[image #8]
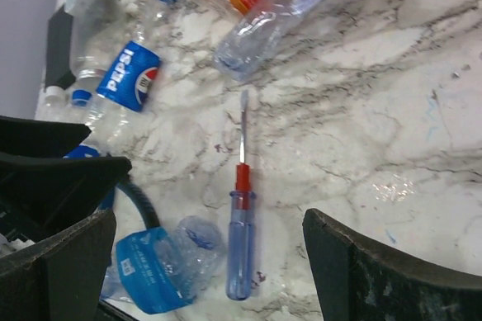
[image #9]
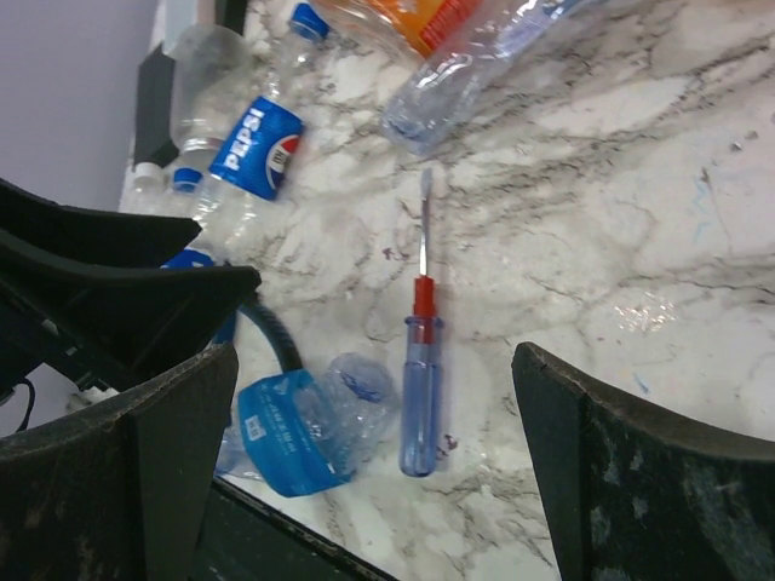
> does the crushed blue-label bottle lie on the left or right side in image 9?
left
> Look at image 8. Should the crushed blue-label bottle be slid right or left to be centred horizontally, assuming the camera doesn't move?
right
